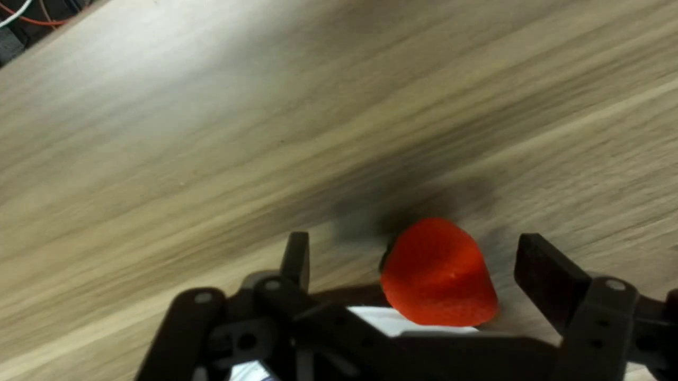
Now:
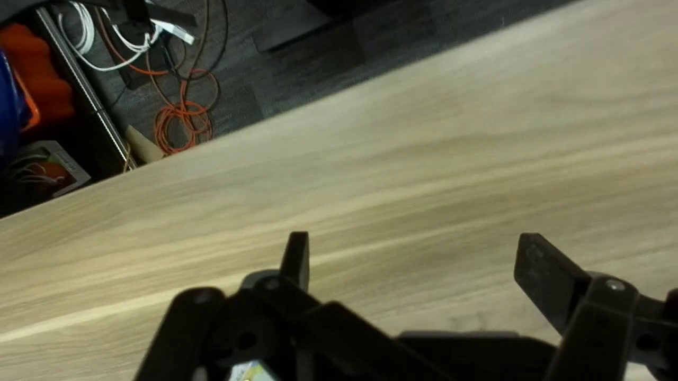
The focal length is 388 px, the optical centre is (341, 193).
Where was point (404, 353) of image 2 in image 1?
on the gripper
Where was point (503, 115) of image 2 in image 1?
out of view
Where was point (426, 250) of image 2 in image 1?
[639, 132]
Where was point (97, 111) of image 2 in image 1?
out of view
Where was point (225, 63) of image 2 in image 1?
out of view
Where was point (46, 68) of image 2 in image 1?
out of view
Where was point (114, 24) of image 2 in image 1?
out of view
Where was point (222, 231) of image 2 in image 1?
[211, 178]
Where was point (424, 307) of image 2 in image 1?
[622, 242]
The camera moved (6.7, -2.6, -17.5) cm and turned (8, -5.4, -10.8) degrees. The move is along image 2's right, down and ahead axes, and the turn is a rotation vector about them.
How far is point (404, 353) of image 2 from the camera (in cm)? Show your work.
Match in image 1: it moves with the camera, so can't triangulate
Depth by eye ~ 7.8 cm
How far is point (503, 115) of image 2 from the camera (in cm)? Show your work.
Match in image 1: out of view, so can't triangulate
Depth by eye ~ 28.3 cm
